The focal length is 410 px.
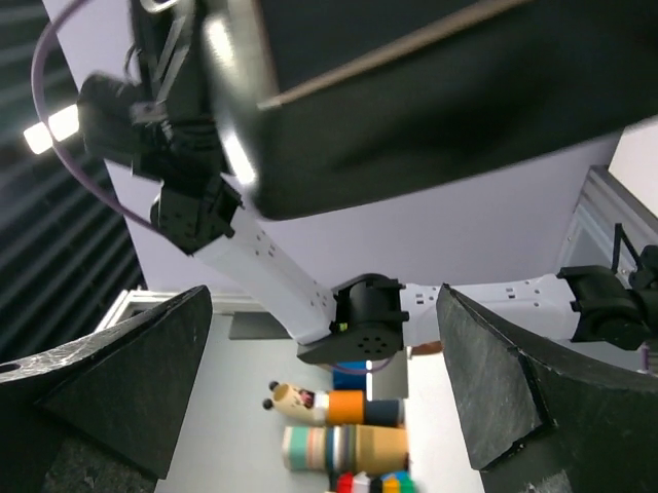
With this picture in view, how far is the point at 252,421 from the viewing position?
2533mm

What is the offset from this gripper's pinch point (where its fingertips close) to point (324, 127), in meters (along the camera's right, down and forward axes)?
(0.000, -0.065, 0.011)

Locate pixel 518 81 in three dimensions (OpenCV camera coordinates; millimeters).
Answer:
(61, -55, 135)

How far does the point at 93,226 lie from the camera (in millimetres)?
2501

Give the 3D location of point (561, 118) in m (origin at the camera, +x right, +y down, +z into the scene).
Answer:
(0.078, -0.044, 0.140)

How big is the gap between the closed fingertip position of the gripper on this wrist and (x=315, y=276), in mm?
723

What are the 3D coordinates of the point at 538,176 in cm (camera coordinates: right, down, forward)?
(35.0, -11.8, 69.9)

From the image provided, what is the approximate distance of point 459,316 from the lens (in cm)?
12.1

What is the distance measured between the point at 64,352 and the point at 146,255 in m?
0.812

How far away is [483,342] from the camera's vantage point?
0.332ft

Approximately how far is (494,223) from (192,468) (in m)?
2.464

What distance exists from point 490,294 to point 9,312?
237.6cm

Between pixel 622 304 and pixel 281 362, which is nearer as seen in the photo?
pixel 622 304

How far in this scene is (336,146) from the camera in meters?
0.165

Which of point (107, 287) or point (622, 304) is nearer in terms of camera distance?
point (622, 304)

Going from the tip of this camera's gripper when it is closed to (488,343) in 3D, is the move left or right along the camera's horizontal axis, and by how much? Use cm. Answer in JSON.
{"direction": "right", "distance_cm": 4.2}

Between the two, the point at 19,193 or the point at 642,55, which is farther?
the point at 19,193

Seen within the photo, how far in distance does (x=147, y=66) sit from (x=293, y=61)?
0.535ft

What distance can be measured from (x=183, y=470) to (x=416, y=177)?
9.263ft

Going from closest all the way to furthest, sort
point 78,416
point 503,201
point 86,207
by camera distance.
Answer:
point 78,416
point 503,201
point 86,207

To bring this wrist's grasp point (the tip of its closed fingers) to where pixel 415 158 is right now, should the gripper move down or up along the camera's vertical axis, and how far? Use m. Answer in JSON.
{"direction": "up", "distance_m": 0.053}

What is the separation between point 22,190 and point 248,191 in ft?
8.005

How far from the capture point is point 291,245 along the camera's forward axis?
0.830m

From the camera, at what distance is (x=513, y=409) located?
0.083 metres

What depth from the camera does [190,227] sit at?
0.386m

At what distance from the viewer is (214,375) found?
277.6 cm

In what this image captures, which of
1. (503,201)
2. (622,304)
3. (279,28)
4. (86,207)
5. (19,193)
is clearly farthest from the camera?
(86,207)
